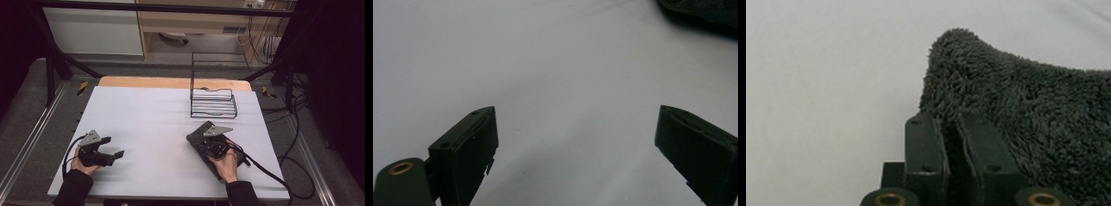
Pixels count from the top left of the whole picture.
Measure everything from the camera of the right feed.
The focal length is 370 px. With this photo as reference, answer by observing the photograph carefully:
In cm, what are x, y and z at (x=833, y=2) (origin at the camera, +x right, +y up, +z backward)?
(-5.8, 6.0, -22.2)

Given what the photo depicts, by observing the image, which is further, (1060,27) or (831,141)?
(1060,27)

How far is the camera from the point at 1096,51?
18.9cm

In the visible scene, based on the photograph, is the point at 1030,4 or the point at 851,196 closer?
the point at 851,196

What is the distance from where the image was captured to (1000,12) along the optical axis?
0.685ft

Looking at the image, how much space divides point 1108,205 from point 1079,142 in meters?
0.02

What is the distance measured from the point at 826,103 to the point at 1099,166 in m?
0.12

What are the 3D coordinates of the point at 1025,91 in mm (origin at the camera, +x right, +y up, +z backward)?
(38, 4, -146)

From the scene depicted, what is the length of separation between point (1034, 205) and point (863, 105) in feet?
0.40

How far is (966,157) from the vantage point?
0.295ft

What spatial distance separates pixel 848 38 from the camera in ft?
0.67

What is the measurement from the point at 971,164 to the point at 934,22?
135mm

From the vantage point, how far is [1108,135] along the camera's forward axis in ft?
0.43

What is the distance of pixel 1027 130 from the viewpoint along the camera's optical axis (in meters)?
0.14

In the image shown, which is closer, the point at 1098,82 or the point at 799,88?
the point at 1098,82

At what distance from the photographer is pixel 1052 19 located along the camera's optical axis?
0.20 meters

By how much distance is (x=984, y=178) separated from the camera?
0.08 m
